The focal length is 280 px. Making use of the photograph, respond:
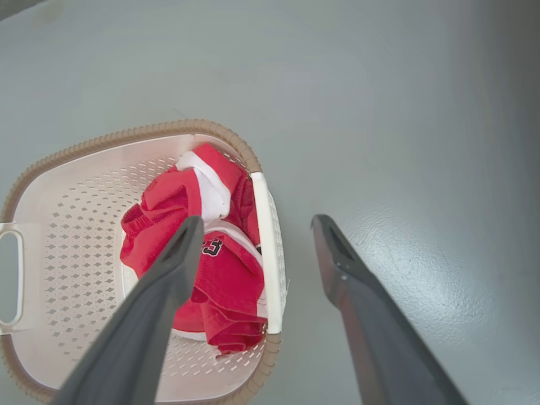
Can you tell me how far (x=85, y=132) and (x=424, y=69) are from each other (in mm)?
503

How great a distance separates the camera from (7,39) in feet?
1.790

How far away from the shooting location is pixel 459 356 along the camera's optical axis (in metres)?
0.271

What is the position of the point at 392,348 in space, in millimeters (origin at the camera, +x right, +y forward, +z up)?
(27, 62, -32)

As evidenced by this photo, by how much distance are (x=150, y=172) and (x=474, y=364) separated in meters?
0.374

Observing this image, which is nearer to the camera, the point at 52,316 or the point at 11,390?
the point at 52,316

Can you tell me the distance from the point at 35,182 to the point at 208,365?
0.825 ft

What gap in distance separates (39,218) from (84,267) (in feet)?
0.260

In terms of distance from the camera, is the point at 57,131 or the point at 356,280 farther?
the point at 57,131

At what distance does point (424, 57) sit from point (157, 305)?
383mm

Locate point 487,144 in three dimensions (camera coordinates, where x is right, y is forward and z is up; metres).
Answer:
(0.223, 0.297, 0.060)

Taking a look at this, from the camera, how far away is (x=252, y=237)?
249 mm

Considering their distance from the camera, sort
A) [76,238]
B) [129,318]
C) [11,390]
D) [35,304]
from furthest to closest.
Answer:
1. [11,390]
2. [76,238]
3. [35,304]
4. [129,318]

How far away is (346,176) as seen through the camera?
0.326 metres

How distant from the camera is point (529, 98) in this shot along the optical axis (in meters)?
0.295

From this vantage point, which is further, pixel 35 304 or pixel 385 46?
pixel 385 46

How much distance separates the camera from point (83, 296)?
313mm

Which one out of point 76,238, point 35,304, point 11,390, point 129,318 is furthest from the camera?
point 11,390

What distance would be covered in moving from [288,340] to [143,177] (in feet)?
0.805

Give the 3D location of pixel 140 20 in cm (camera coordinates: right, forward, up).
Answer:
(-22.1, 44.8, 31.3)

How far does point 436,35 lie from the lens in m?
0.328

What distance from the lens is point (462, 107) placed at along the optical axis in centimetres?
30.9

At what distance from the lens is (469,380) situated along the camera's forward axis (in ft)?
0.871
